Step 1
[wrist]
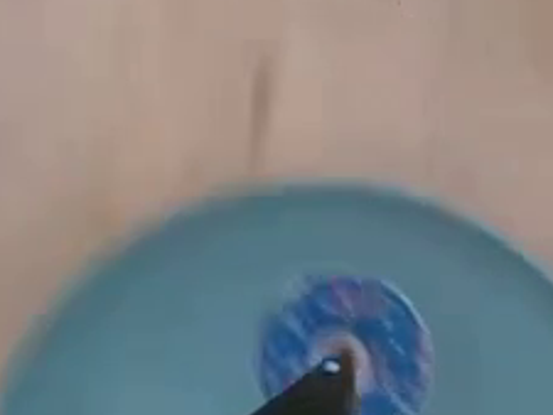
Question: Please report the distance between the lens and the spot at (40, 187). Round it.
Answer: Looks like 9 inches.

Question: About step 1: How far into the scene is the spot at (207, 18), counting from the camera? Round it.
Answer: About 9 inches.

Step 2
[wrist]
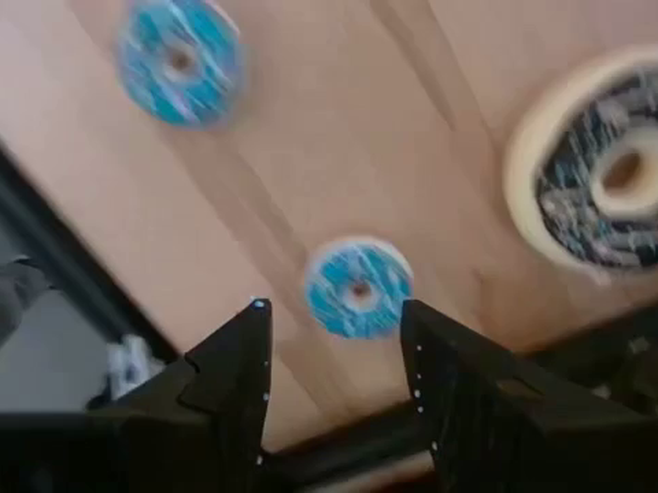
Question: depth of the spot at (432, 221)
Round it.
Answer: It's 8 inches away.

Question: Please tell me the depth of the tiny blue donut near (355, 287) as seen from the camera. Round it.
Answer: I'd estimate 8 inches.

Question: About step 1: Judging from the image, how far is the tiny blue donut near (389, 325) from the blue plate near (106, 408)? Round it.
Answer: About 3 inches, straight-line.

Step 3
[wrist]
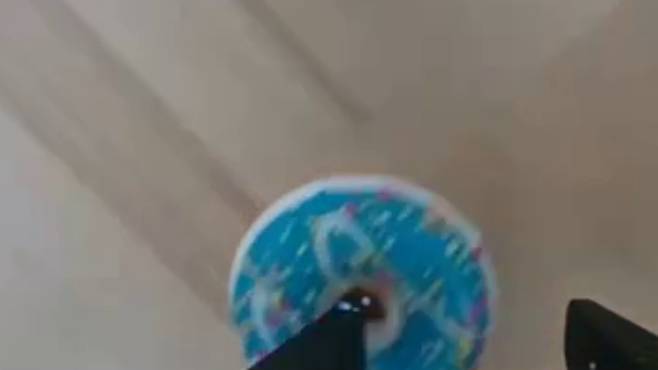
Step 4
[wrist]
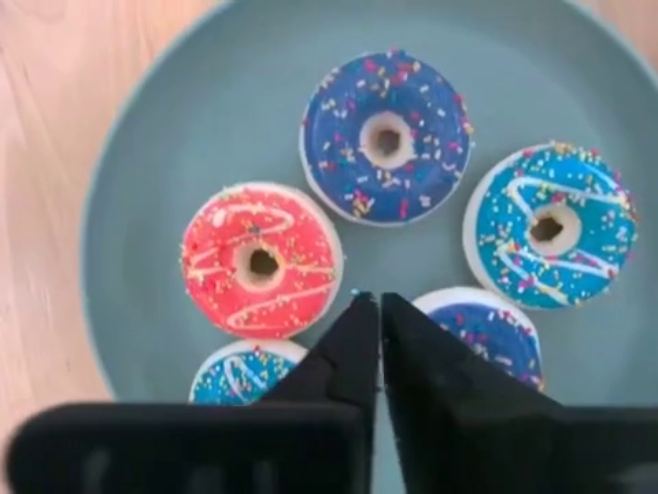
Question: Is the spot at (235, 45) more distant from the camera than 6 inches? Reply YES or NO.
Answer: NO.

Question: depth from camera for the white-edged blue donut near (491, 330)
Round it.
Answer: That's 5 inches.

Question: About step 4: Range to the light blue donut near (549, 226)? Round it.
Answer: About 5 inches.

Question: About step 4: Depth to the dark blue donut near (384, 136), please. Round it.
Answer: Depth: 5 inches.

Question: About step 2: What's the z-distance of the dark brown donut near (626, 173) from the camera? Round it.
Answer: It's about 6 inches away.

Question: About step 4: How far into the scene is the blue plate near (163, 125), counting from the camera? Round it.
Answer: Its depth is about 5 inches.

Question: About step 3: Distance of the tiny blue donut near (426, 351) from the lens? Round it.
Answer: 4 inches, roughly.

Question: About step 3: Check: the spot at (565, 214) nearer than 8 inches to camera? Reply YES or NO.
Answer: YES.

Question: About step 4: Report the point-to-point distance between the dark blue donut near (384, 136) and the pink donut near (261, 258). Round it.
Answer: My estimate is 2 inches.

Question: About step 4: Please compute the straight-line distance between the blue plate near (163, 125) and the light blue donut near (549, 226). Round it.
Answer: About 5 inches.

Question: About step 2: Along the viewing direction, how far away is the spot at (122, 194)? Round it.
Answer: Roughly 8 inches.

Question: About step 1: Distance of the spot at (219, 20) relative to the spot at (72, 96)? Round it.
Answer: It's about 2 inches.

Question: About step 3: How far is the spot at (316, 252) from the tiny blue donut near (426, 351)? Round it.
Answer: Looks like 1 inch.

